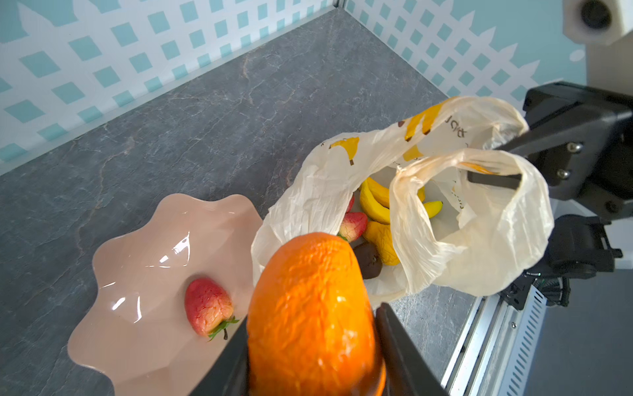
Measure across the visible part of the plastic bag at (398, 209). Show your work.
Actual size ≈ 16.0 cm
Edges: (390, 125), (407, 293)
Size in pixels = √((407 - 390)² + (293 - 125)²) = 169 px
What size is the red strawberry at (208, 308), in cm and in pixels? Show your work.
Actual size ≈ 7.4 cm
Edges: (196, 279), (219, 332)
Size in pixels = √((219 - 196)² + (332 - 279)²) = 58 px
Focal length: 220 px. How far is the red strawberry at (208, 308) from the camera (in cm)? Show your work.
Distance = focal length × actual size / size in pixels = 220 × 7.4 / 58 = 28.1 cm
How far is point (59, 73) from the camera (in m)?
0.348
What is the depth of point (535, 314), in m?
0.428
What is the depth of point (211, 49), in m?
0.511
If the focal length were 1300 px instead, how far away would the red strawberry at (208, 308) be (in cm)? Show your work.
Distance = focal length × actual size / size in pixels = 1300 × 7.4 / 58 = 165.9 cm
